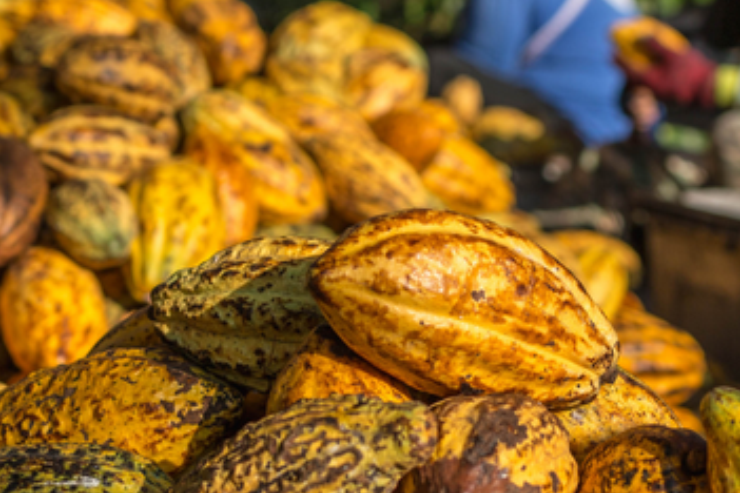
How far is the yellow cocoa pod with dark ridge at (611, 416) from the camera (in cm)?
205.5
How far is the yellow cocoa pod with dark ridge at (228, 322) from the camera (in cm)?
207.8
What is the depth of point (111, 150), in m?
3.123
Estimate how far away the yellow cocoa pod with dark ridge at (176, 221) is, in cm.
294.9
